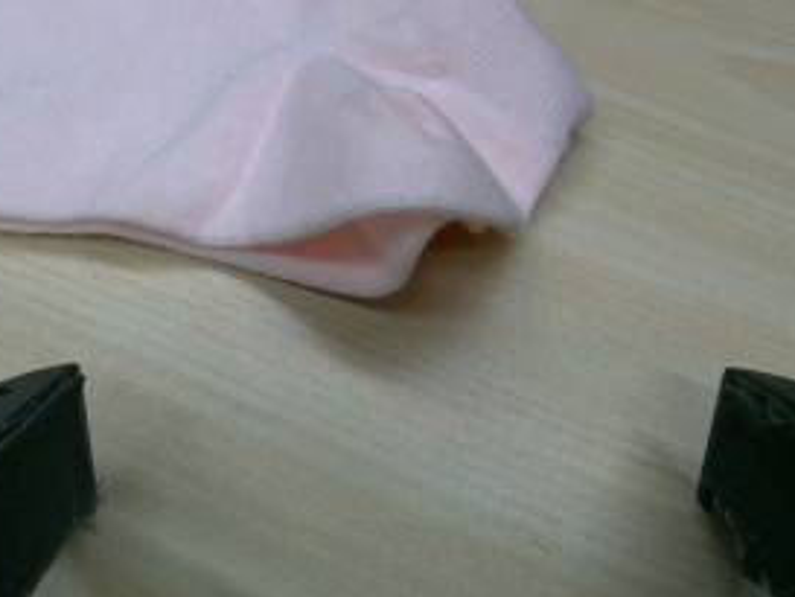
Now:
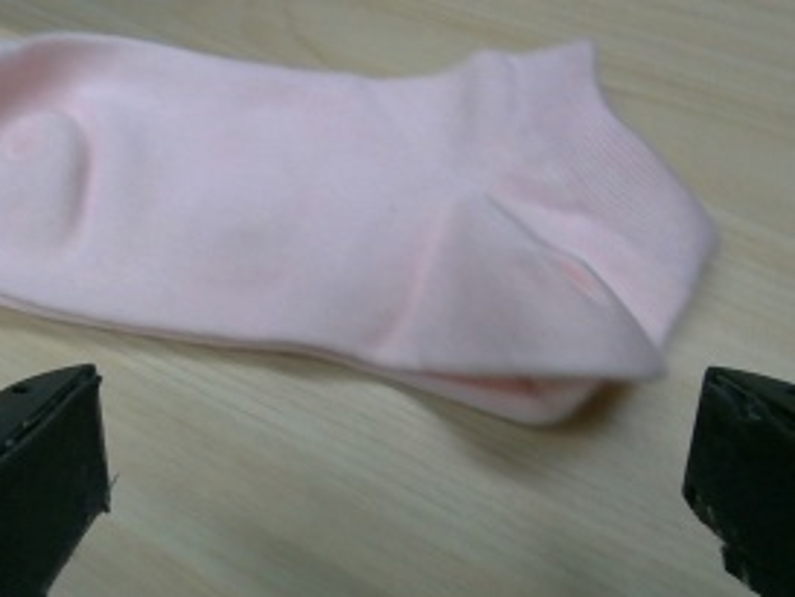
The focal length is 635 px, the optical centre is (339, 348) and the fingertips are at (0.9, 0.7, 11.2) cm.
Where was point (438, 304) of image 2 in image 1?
[272, 169]
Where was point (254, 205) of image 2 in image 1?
[70, 76]
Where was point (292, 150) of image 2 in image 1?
[118, 19]
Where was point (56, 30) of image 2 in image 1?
out of view
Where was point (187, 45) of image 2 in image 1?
out of view
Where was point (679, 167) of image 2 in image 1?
[553, 36]
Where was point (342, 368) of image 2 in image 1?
[163, 251]
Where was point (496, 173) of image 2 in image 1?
[346, 35]
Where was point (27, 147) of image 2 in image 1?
out of view
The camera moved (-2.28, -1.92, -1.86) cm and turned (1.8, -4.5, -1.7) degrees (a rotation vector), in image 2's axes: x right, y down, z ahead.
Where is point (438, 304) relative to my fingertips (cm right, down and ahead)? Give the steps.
Same point in image 1: (272, 169)
Lens distortion: small
Without the rotation = (272, 169) rotated by (-1.8, 4.5, 1.7) degrees = (327, 190)
Disparity in y = 190 - 304 = -114 px
Pixels from centre = 190 - 348 = -158 px
Depth = (focal length * move down - pixels from centre * move ahead) / disparity = (635 * (-1.92) - (-158) * (-1.86)) / (-114) = (-1219.2 - 293.88) / (-114) = -1513.08 / (-114) = 13.3 cm
Right of the camera = (x - centre x) * depth / focal length = (438 - 339) * 13.3 / 635 = 2.1 cm
Down from the camera = (y - centre y) * depth / focal length = (304 - 348) * 13.3 / 635 = -0.9 cm
Offset = (right, down, depth) - fingertips = (2.1, -0.9, 13.3) - (0.9, 0.7, 11.2) = (1.2, -1.6, 2.1) cm
Between the fingers? no
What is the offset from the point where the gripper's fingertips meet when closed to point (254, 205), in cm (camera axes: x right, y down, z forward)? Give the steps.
Same point in image 1: (70, 76)
Lens distortion: small
Without the rotation = (70, 76) rotated by (-1.8, 4.5, 1.7) degrees = (137, 100)
Disparity in x = 137 - 254 = -117 px
Pixels from centre = 137 - 339 = -202 px
Depth = (focal length * move right - pixels from centre * move ahead) / disparity = (635 * (-2.28) - (-202) * (-1.86)) / (-117) = (-1447.8 - 375.72) / (-117) = -1823.52 / (-117) = 15.6 cm
Right of the camera = (x - centre x) * depth / focal length = (254 - 339) * 15.6 / 635 = -2.1 cm
Down from the camera = (y - centre y) * depth / focal length = (205 - 348) * 15.6 / 635 = -3.5 cm
Offset = (right, down, depth) - fingertips = (-2.1, -3.5, 15.6) - (0.9, 0.7, 11.2) = (-3.0, -4.2, 4.4) cm
Between the fingers? no
